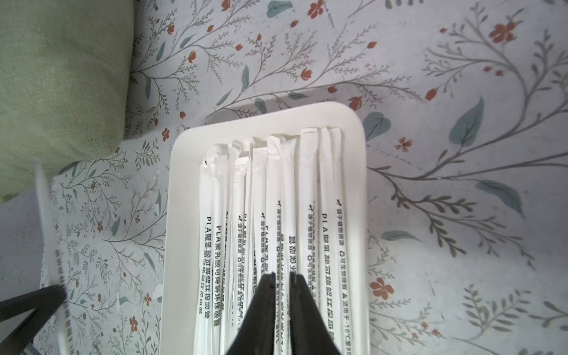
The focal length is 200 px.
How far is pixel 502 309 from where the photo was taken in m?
0.121

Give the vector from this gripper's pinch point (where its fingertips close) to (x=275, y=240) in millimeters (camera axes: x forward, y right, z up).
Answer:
(89, -6, -7)

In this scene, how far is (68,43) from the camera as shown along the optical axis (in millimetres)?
218

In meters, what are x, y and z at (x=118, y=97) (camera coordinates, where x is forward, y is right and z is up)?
(0.260, -0.214, 0.093)

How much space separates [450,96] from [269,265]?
0.191 m

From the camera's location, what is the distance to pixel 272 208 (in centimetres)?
19.0

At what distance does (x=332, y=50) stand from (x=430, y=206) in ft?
0.481

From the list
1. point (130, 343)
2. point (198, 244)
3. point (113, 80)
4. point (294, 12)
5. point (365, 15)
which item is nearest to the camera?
point (365, 15)

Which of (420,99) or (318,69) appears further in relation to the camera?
(318,69)

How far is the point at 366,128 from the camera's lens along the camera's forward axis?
0.164 m

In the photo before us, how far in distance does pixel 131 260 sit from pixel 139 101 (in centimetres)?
23.0

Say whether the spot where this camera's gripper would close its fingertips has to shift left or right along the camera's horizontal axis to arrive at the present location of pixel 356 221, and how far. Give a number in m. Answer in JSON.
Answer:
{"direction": "right", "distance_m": 0.060}

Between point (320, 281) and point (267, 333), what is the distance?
0.112 meters

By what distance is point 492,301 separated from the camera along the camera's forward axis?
0.123 metres

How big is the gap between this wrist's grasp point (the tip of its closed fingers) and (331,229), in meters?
0.082

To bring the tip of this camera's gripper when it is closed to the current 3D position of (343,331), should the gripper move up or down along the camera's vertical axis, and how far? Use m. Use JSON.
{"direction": "down", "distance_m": 0.065}

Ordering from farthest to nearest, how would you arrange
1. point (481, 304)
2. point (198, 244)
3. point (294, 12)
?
point (198, 244)
point (294, 12)
point (481, 304)

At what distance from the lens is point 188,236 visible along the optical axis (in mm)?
216

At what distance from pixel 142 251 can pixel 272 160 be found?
0.787ft

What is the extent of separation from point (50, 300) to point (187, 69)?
0.261 m

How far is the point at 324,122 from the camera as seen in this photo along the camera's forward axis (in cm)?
16.5

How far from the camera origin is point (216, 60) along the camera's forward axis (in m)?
0.248

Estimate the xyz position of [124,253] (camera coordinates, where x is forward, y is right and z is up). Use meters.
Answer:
(0.302, -0.238, -0.112)

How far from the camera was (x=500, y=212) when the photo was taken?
0.125m

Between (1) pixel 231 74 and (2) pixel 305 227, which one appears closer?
(2) pixel 305 227

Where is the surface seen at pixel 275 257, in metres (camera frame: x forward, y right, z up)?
(0.183, -0.005, -0.072)

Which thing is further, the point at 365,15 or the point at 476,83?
the point at 365,15
